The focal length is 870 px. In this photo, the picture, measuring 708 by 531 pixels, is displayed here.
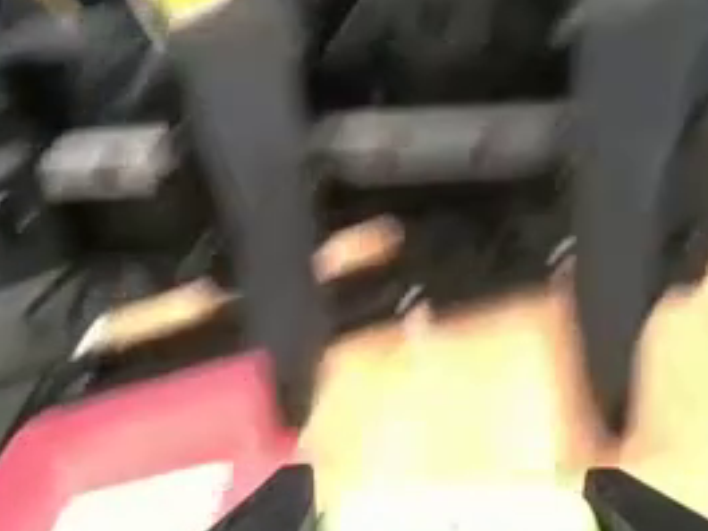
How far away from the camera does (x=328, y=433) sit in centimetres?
54.6

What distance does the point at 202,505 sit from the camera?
50.0cm

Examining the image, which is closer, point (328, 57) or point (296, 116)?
point (296, 116)

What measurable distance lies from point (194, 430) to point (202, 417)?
13 mm

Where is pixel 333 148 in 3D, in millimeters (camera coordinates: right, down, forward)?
(-4, -24, 189)

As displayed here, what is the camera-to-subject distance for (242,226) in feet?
0.486

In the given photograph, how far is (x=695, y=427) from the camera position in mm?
429

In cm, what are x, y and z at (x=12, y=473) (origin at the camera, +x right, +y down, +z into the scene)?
(-21.8, 13.2, 54.0)

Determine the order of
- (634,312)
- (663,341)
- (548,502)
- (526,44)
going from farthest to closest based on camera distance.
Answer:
(663,341), (526,44), (634,312), (548,502)

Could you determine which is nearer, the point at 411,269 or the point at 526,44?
the point at 526,44

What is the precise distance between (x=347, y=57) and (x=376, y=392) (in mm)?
396

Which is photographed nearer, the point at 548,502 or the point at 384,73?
the point at 548,502

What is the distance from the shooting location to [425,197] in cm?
19.8

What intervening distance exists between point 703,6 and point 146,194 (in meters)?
0.121

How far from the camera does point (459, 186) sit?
0.635 ft

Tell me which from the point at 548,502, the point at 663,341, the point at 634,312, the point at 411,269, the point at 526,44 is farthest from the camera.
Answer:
the point at 411,269

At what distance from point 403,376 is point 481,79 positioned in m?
0.401

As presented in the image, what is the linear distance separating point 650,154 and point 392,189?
0.205ft

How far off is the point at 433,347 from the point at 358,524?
0.496 meters

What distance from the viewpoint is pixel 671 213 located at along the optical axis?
0.546 ft

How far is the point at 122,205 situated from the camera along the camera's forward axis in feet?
0.674

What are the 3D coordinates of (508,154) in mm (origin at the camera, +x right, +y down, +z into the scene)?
(32, -23, 185)

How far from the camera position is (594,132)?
0.152 metres
